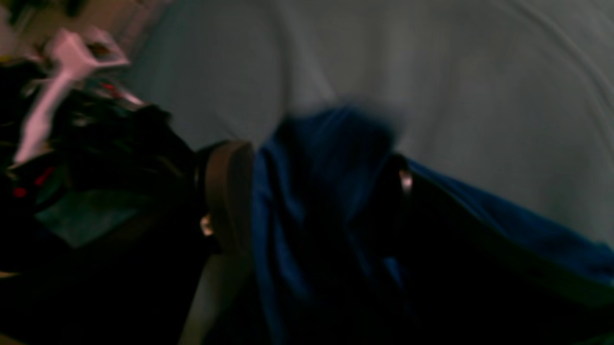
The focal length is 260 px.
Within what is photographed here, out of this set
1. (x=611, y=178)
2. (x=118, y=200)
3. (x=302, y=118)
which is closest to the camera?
(x=611, y=178)

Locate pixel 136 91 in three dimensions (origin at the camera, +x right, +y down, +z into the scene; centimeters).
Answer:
(-24.2, -11.5, 36.9)

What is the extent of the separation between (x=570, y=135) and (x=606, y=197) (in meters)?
0.038

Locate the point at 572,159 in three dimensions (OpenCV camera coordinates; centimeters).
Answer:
(15.0, -0.8, 14.7)

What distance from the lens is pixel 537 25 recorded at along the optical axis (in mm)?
172

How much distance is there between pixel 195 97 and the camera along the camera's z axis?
0.307m

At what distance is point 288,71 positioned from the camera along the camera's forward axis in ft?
0.842

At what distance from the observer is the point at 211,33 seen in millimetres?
328

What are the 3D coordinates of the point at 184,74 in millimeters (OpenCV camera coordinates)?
(-155, -124, 330)

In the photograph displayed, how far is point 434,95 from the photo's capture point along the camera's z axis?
7.47 inches

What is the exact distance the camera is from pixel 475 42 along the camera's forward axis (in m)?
0.187

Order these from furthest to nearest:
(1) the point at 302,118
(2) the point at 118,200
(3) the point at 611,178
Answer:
(2) the point at 118,200
(1) the point at 302,118
(3) the point at 611,178

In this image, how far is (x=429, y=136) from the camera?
18.4 cm

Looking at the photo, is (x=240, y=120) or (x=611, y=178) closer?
(x=611, y=178)

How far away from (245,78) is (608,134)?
0.281m

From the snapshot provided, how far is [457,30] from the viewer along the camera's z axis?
194 mm

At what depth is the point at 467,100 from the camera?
179 millimetres

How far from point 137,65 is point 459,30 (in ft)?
1.360

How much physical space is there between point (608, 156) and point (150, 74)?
462mm

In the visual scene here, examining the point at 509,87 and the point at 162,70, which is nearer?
the point at 509,87

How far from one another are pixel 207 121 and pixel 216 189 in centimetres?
22.9

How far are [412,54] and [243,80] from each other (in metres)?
0.168

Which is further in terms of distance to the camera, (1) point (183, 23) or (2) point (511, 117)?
(1) point (183, 23)
